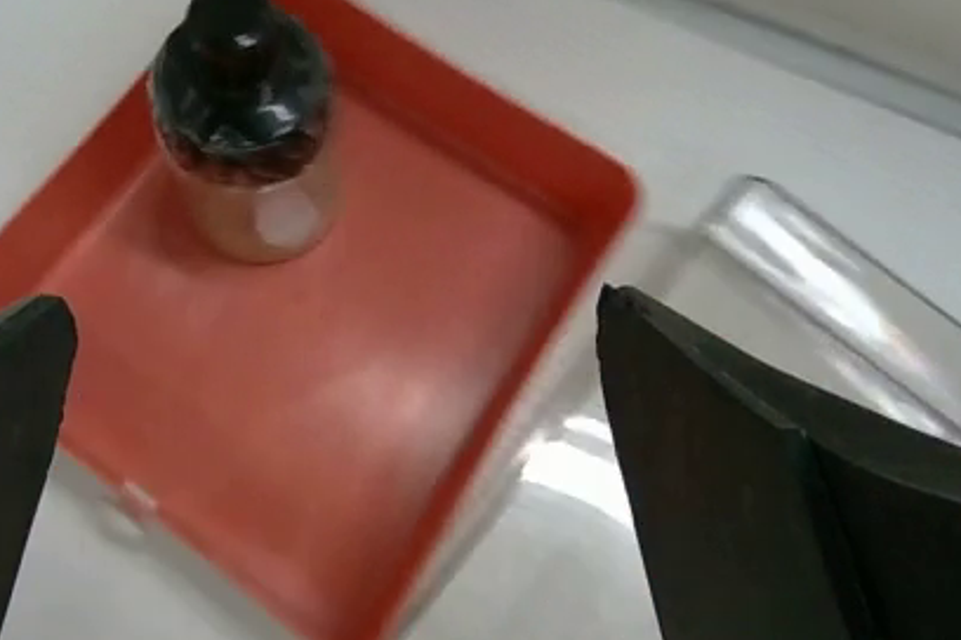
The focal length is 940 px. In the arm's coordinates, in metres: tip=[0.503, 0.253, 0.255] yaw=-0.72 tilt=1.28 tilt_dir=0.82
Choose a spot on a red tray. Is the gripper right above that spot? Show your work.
Red tray: at (305, 408)
Spot straight below the gripper: (315, 473)
Gap right in the image ≈ -0.005 m
Gap up in the image ≈ 0.024 m
Image right, in the arm's axes = (cos(yaw), sin(yaw)) = (cos(-0.72), sin(-0.72)) = (0.752, -0.659)
Image up, in the arm's axes = (-sin(yaw), cos(yaw)) = (0.659, 0.752)
Move = gap right × image right + gap up × image up = -0.005 × (0.752, -0.659) + 0.024 × (0.659, 0.752) = (0.012, 0.021) m
Target = tip + move = (0.503, 0.253) + (0.012, 0.021) = (0.515, 0.274) m
Distance to move = √(0.012² + 0.021²) = 0.024 m
Lined up (within 0.02 m)? 0.024 ≥ 0.02, so no
